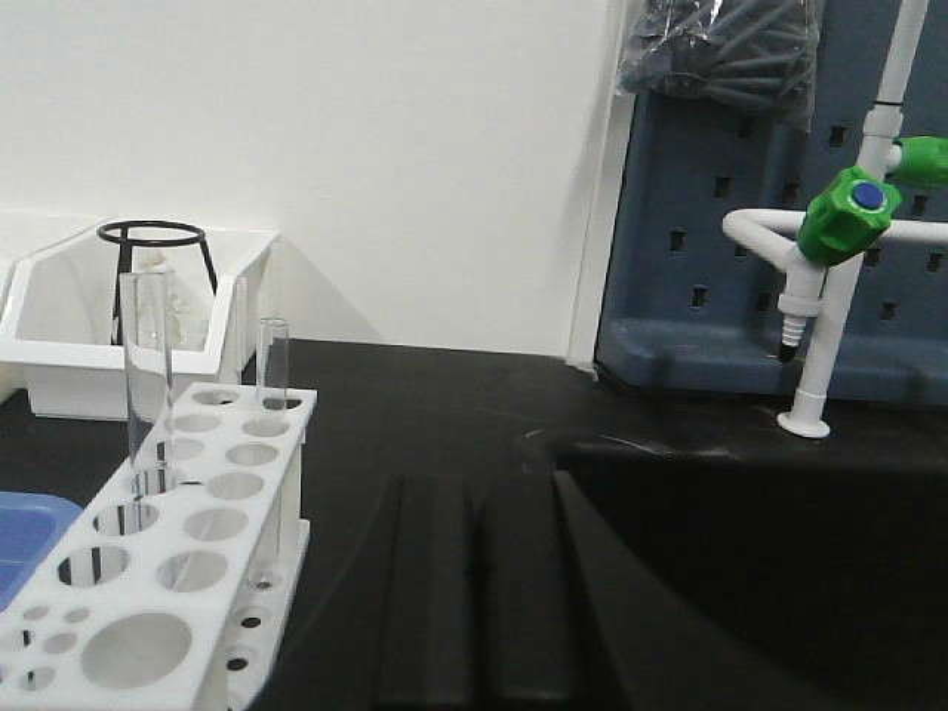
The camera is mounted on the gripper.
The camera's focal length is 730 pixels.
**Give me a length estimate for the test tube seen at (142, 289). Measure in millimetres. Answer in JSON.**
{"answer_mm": 90}

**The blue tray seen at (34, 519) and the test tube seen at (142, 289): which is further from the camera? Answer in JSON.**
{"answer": "blue tray"}

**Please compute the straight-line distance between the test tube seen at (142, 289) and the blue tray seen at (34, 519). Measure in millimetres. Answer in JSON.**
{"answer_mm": 183}

